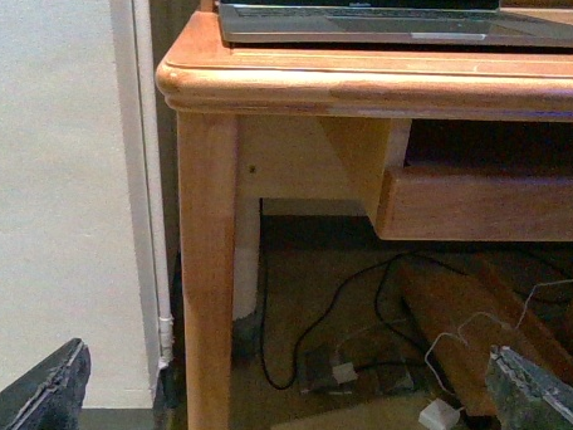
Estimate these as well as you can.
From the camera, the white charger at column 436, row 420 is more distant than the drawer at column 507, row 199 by 0.645 m.
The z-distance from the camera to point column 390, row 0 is 0.560 m.
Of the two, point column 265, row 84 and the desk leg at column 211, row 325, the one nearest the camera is point column 265, row 84.
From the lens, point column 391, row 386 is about 1.081 m away.
